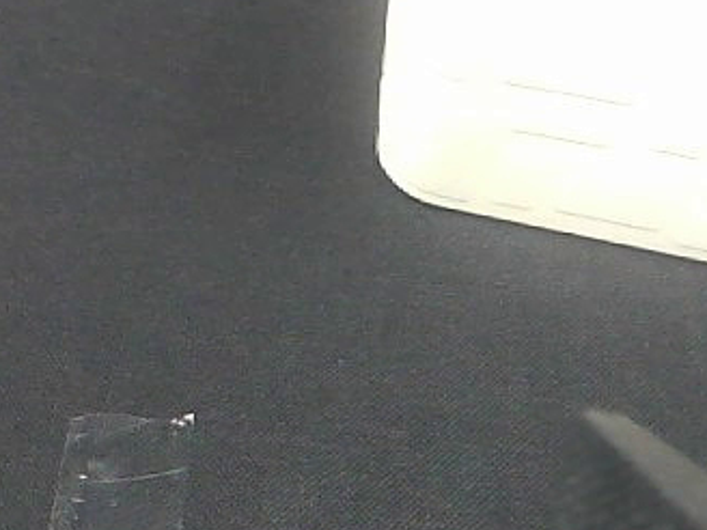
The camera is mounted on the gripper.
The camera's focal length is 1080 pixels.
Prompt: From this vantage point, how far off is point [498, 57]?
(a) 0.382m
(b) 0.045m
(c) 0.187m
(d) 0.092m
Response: (a)

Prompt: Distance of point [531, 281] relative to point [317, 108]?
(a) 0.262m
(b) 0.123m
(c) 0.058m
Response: (b)

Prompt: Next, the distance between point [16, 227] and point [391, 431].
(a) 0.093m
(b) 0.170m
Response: (b)

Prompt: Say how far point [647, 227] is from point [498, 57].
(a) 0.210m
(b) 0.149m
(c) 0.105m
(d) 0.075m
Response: (c)

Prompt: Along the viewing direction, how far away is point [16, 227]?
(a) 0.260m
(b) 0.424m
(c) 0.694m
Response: (b)

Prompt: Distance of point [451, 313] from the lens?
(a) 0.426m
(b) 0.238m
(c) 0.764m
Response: (a)

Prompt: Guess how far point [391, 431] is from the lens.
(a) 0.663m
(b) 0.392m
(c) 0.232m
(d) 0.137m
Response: (b)

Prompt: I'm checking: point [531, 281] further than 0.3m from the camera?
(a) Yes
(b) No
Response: (a)

